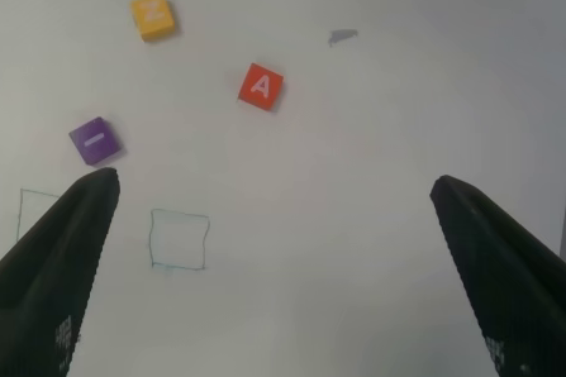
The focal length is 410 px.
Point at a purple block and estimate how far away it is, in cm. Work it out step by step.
Location: (95, 141)
Edge pixels: (86, 124), (105, 157)
Apparent span = sqrt((105 - 86)^2 + (157 - 124)^2) = 38 px
Physical span ≈ 3.1 cm
Distance from the camera = focal length * physical span / apparent span = 410 * 3.1 / 38 = 33.4 cm
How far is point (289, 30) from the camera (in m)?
0.37
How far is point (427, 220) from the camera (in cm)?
38.1
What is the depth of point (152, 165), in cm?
35.7
